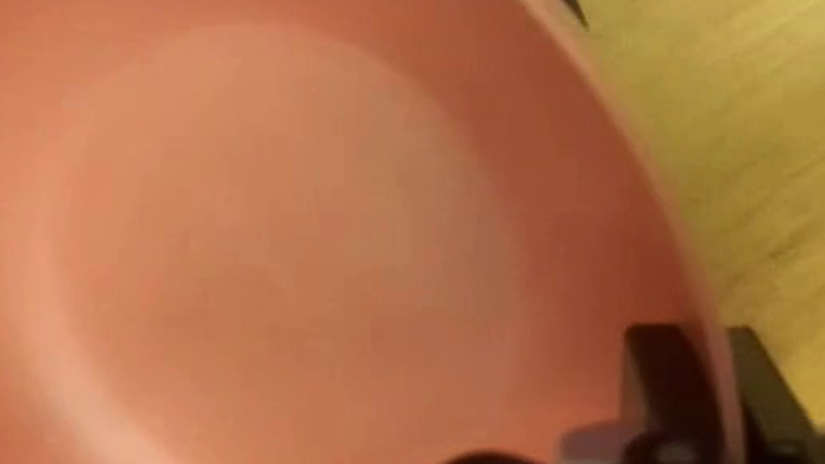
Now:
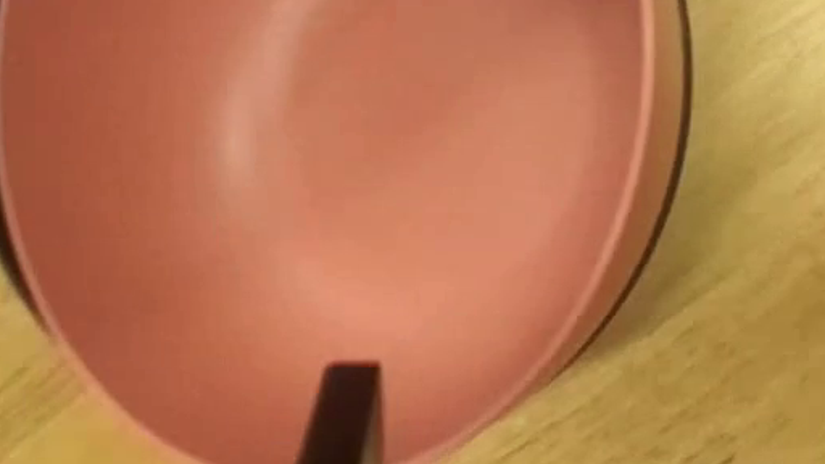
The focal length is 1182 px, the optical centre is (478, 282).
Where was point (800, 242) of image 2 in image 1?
[741, 271]
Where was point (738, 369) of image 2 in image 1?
hidden
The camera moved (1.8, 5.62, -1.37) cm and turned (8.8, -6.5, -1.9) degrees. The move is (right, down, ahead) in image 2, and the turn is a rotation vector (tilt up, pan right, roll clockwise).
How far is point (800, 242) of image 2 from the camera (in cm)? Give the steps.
In image 1: (741, 271)
Lens distortion: small
With the camera's turn undone = (741, 271) rotated by (-8.8, 6.5, 1.9) degrees = (887, 468)
Shift in y = 468 − 242 = 226 px
Pixels from centre = 468 − 282 = 186 px
Depth = (focal length × move down − pixels from centre × move ahead) ÷ shift = (1182 × 5.62 − 186 × (-1.37)) ÷ 226 = (6642.84 − (-254.82)) ÷ 226 = 6897.66 ÷ 226 = 30.5 cm
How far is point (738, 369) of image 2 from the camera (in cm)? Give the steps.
In image 1: hidden, so can't triangulate
Depth by eye ≈ 31.3 cm
